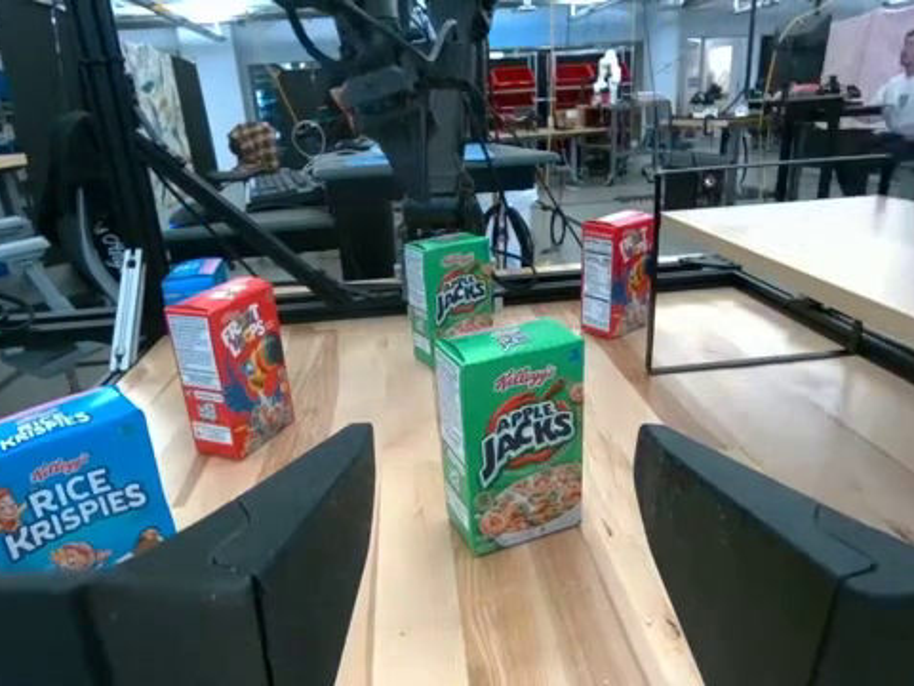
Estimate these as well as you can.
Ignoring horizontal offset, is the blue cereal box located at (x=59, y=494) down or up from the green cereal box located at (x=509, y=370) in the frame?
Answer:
Down
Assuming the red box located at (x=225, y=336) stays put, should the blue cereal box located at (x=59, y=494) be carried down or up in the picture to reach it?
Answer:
Up
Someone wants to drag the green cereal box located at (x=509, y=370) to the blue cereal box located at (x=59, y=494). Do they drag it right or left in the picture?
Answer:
Left
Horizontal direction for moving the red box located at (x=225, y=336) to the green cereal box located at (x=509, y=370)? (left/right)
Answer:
Right
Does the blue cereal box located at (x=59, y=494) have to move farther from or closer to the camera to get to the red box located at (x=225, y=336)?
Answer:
Farther
